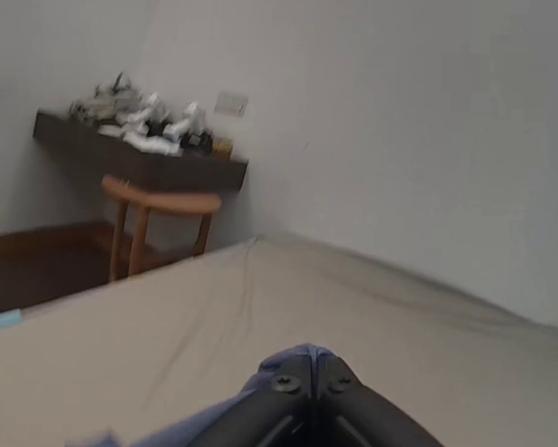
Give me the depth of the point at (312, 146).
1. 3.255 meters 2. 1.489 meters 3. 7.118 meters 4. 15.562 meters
2

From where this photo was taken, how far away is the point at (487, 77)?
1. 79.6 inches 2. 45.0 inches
2

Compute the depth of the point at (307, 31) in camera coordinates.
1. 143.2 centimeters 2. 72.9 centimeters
1

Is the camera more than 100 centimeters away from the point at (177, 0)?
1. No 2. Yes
2

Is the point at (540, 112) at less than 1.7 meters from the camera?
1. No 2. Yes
2

